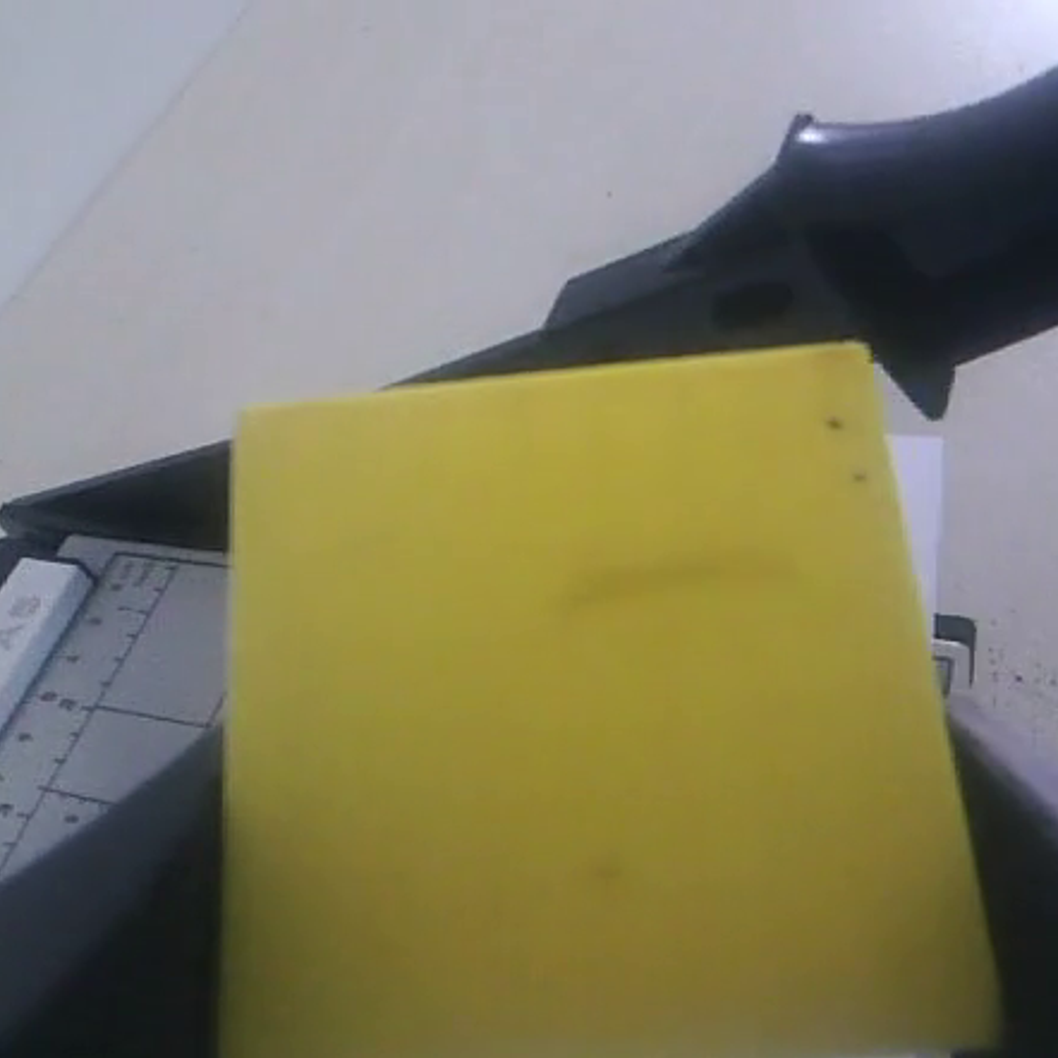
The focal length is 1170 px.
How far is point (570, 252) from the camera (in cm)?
39.7
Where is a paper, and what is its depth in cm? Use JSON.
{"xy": [592, 788], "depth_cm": 10.0}
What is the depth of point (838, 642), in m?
0.104
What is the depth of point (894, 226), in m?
0.160
